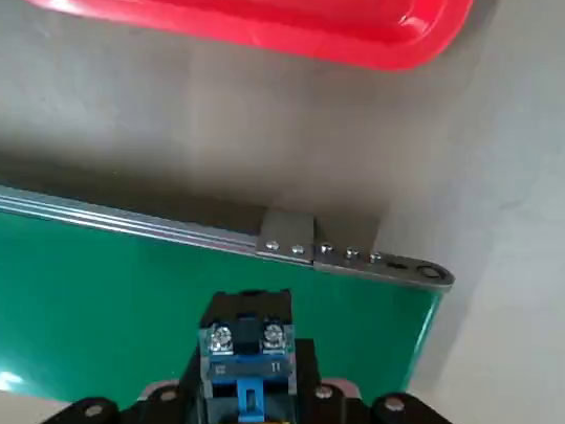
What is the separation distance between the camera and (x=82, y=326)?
0.262 metres

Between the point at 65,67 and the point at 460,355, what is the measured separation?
14.37 inches

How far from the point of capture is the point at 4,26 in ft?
0.864

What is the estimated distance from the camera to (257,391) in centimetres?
12.3

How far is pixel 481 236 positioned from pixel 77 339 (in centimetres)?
28.6

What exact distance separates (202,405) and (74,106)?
239 millimetres

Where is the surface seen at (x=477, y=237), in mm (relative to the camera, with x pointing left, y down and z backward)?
(-138, 18, -287)

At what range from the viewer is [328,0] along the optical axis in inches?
9.29

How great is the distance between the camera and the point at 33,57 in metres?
0.269

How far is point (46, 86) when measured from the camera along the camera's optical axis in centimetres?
27.6

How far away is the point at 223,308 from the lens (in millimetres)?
135

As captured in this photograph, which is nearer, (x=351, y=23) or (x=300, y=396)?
(x=300, y=396)

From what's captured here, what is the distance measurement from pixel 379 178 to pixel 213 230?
4.64 inches

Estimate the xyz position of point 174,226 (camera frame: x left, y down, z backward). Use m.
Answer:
(0.066, 0.009, -0.246)

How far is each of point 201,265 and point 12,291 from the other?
5.07 inches

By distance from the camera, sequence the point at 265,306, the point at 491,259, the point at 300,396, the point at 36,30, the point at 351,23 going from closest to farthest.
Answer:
the point at 300,396 → the point at 265,306 → the point at 351,23 → the point at 36,30 → the point at 491,259

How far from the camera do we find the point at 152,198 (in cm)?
30.0

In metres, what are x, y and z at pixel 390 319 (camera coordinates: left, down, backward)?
(-0.064, 0.064, -0.239)

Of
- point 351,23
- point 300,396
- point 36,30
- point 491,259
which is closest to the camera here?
point 300,396

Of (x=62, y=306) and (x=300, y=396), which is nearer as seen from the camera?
(x=300, y=396)

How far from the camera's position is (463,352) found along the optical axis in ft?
1.070

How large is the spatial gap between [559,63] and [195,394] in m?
0.267

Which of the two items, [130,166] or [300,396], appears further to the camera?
[130,166]
